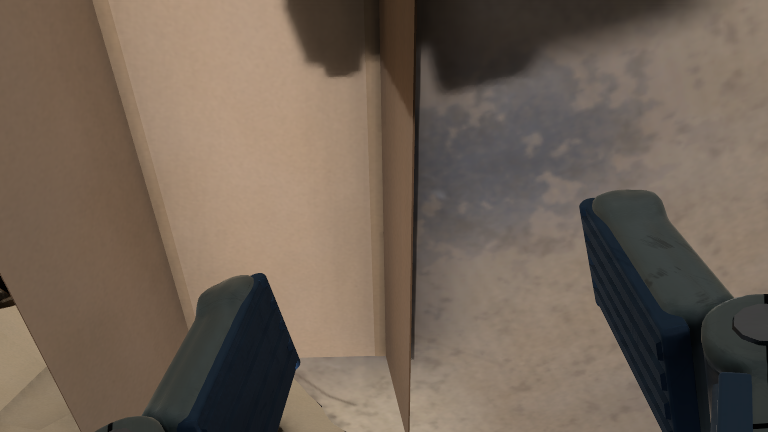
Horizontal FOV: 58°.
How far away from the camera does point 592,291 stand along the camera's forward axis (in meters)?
0.33

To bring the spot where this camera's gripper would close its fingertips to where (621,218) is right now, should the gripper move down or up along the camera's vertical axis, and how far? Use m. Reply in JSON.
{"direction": "up", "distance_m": 0.017}

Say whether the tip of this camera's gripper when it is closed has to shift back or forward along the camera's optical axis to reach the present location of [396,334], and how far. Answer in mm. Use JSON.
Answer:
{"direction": "forward", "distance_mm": 183}

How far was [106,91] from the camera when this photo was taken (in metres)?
0.25

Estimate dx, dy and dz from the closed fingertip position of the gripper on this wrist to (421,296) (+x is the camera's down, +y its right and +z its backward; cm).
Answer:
(2.1, 1.0, -20.9)

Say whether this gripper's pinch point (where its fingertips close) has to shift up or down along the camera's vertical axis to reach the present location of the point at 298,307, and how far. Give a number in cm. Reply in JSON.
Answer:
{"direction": "down", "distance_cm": 2.7}

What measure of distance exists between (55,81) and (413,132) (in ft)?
0.40

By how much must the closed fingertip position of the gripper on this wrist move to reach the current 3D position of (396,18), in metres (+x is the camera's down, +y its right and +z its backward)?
(-0.079, -0.005, -0.087)

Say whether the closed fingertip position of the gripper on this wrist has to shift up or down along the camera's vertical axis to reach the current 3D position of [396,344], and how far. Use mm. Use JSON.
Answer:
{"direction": "down", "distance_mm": 40}

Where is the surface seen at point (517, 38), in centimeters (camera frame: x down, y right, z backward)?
(-6.4, 4.8, -25.0)

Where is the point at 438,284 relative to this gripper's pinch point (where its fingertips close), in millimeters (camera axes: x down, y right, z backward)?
(15, 17, -204)

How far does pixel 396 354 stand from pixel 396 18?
163 millimetres

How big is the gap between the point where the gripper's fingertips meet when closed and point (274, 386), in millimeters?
32

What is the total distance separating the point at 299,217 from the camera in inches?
11.83

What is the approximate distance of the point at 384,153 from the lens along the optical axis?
27.3 cm

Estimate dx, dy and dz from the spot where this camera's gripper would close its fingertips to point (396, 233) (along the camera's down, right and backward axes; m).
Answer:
(-0.011, -0.004, -0.144)

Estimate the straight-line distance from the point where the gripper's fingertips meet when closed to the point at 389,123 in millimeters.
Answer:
136

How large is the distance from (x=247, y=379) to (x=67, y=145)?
162 mm

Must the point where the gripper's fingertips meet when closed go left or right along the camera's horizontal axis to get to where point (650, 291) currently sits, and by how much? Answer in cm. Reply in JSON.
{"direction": "right", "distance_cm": 2.8}

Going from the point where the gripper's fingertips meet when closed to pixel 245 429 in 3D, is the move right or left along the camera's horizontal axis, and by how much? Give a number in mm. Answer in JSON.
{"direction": "left", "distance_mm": 31}
